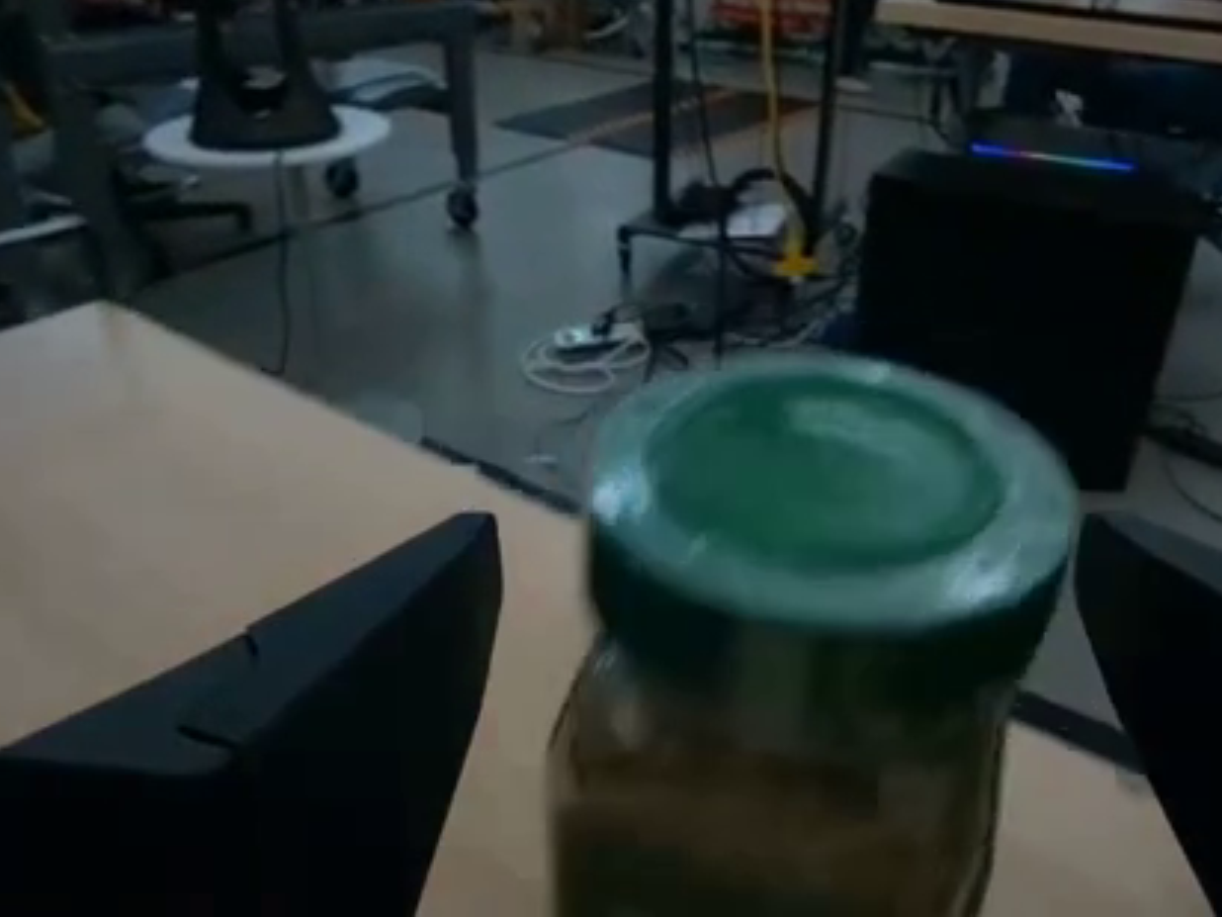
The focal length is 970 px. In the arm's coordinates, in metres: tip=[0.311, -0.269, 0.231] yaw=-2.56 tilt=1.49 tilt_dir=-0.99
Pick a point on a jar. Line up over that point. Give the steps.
Jar: at (814, 627)
Where the gripper would land: (790, 551)
Offset right in the picture: about -0.002 m
Offset up in the picture: about -0.034 m
Picture right, in the arm's axes = (cos(yaw), sin(yaw)) = (cos(-2.56), sin(-2.56)) = (-0.836, -0.549)
Picture up, in the arm's axes = (-sin(yaw), cos(yaw)) = (0.549, -0.836)
Move = offset right * picture right + offset up * picture up = -0.002 * (-0.836, -0.549) + (-0.034) * (0.549, -0.836) = (-0.017, 0.030) m
Target = tip + move = (0.311, -0.269) + (-0.017, 0.030) = (0.294, -0.239) m
Distance to move = sqrt((-0.017)^2 + 0.030^2) = 0.034 m
Lined up before moving (within 0.02 m)? 0.034 >= 0.02, so no
